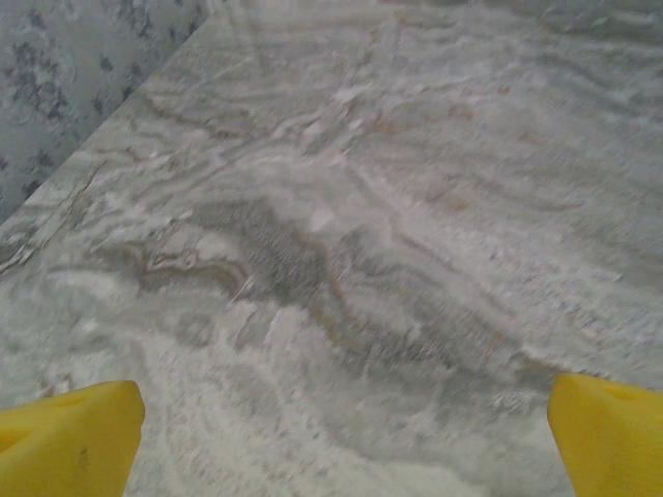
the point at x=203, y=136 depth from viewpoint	26 centimetres
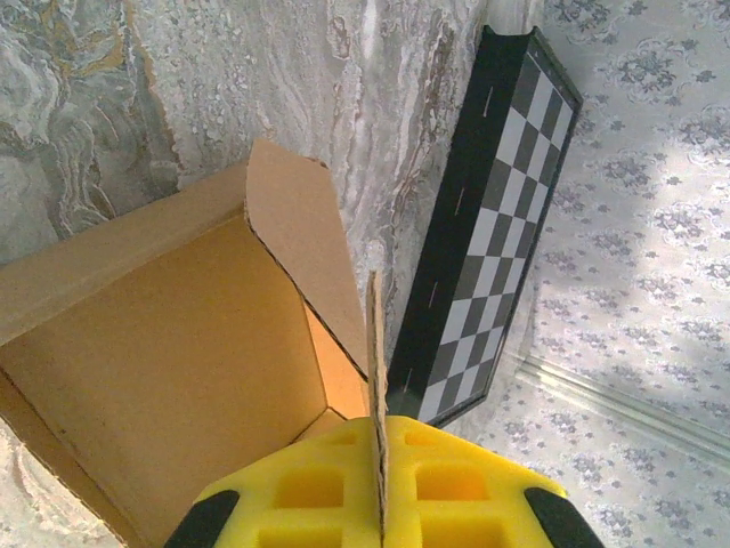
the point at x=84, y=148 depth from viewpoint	16 centimetres
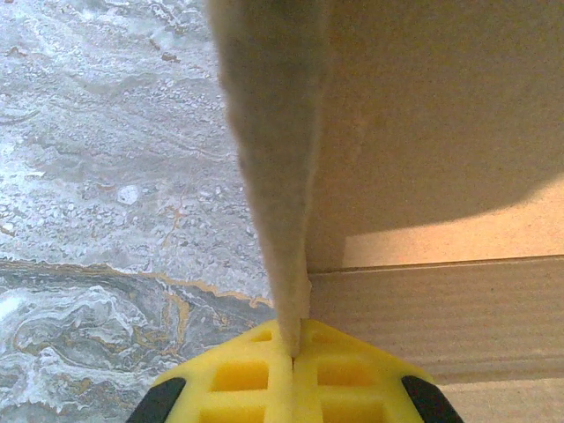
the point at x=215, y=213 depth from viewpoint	16 centimetres
